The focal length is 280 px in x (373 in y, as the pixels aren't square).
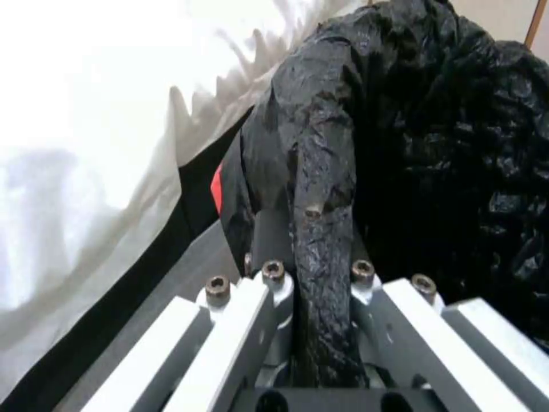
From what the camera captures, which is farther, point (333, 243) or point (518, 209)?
point (518, 209)

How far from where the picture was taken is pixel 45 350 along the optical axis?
0.829ft

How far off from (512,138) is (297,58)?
138 millimetres

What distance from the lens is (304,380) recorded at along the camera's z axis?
0.302ft

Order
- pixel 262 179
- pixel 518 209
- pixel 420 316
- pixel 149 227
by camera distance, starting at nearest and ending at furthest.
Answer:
pixel 420 316, pixel 262 179, pixel 518 209, pixel 149 227

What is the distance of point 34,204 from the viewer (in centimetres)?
20.2

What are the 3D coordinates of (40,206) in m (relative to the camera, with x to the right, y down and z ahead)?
(-0.174, 0.000, 0.206)

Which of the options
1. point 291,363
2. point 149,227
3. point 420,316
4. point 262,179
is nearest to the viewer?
point 420,316

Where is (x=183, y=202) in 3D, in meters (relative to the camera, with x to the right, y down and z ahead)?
(-0.137, -0.004, 0.425)

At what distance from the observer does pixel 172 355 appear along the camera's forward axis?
7.3cm

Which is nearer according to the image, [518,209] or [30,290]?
[518,209]

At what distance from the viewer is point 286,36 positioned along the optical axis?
0.474m

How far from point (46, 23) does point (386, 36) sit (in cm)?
22.8

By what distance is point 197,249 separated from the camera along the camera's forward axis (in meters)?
0.471

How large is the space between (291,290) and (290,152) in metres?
0.043

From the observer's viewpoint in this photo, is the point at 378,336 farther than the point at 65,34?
No

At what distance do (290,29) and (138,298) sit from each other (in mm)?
406

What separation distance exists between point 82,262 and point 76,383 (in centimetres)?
18.3

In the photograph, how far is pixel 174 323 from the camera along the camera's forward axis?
0.079 meters

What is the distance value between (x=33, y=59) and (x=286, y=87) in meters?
0.187

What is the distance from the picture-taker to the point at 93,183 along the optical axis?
0.234m

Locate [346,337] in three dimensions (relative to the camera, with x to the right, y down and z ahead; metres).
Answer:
(0.023, 0.031, 0.087)

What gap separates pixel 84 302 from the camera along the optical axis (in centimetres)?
27.3
